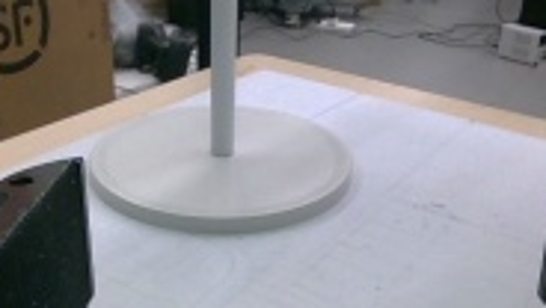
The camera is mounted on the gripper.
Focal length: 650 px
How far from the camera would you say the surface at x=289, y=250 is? 41.8 cm
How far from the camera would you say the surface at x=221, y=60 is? 48.1 cm
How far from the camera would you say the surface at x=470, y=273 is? 40.2 cm
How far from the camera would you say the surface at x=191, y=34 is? 272.6 cm
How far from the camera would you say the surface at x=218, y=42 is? 47.5 cm
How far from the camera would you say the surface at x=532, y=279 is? 39.9 cm
